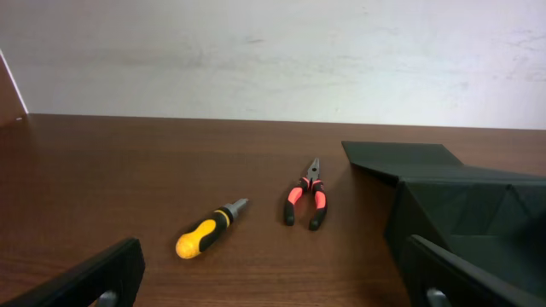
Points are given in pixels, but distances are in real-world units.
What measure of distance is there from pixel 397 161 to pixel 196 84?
1.392ft

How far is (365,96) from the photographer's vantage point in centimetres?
59.7

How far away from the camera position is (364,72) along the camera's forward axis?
0.572 metres

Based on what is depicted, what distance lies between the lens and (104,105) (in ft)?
2.002

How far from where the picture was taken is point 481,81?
58.0cm

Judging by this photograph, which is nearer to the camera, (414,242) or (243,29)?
(414,242)

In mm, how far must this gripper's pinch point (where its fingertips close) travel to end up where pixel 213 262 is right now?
221

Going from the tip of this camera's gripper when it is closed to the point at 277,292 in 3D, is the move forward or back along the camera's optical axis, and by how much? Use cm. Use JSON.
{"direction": "forward", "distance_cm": 16.9}

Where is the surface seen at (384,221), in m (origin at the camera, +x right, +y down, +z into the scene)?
(0.142, 0.086, 0.353)

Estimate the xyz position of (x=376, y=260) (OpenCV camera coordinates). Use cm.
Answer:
(11.3, 11.6, 30.0)

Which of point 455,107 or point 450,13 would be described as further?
point 455,107

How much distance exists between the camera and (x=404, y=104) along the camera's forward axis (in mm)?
606

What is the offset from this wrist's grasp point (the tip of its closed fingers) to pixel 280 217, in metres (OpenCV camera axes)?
(0.010, 0.047, 0.259)

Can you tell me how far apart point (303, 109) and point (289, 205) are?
0.314 metres

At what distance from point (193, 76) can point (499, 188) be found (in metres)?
0.539

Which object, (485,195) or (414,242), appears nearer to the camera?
(414,242)

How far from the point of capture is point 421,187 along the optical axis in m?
0.298

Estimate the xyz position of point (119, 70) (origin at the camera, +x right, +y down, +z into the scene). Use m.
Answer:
(-0.321, -0.175, 0.573)

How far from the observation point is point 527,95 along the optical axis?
23.38 inches

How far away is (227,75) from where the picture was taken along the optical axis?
1.894ft

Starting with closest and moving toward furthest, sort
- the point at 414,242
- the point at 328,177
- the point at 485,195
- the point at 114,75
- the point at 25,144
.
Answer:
the point at 414,242 < the point at 485,195 < the point at 328,177 < the point at 25,144 < the point at 114,75

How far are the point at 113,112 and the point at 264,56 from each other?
36.2 cm

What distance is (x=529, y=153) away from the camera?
0.528 meters

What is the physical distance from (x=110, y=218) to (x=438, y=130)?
0.642m

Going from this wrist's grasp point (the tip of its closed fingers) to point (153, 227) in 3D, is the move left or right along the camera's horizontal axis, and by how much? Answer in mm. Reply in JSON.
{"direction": "left", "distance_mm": 142}

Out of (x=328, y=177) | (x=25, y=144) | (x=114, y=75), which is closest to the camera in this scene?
(x=328, y=177)

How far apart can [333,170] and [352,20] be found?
11.60 inches
